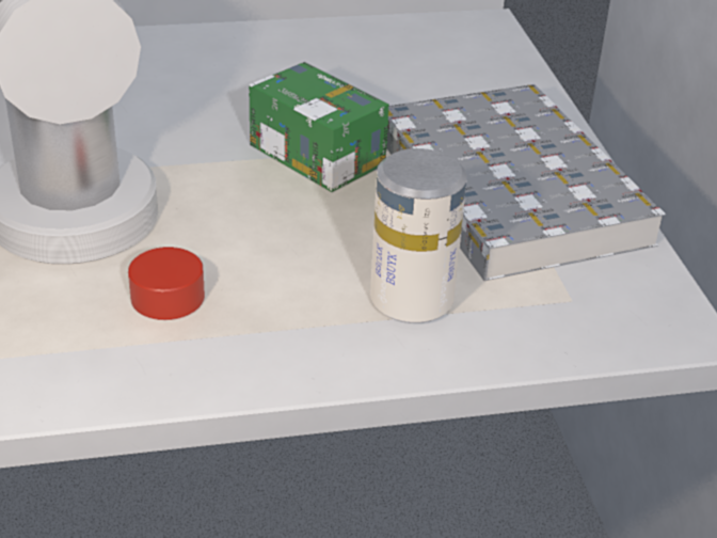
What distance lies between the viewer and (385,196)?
852mm

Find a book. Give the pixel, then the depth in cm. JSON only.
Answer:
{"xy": [528, 182], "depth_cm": 101.9}

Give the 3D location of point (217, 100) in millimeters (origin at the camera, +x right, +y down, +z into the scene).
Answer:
(-142, -168, 1182)

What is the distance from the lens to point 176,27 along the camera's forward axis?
1314mm

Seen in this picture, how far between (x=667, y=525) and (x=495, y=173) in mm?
577

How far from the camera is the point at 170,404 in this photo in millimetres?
830

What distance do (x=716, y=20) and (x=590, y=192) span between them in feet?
0.935

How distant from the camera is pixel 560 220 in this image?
97.3 cm

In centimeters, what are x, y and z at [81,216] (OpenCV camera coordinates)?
(-22.3, -4.2, 95.0)

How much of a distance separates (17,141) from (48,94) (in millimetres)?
79

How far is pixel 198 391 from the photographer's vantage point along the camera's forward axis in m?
0.841

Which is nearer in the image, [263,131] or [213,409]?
[213,409]

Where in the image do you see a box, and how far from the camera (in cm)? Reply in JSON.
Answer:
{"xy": [318, 125], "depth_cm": 102.7}

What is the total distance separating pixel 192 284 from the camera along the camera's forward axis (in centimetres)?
89.5

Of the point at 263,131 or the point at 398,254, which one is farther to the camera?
the point at 263,131

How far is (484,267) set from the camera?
950 millimetres

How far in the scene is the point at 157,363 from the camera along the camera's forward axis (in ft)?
2.833

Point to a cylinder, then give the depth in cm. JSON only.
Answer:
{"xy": [166, 283], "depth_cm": 89.1}

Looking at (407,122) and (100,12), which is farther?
(407,122)

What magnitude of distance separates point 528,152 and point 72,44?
41.8 centimetres

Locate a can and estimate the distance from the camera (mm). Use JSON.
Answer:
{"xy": [416, 234], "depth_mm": 856}
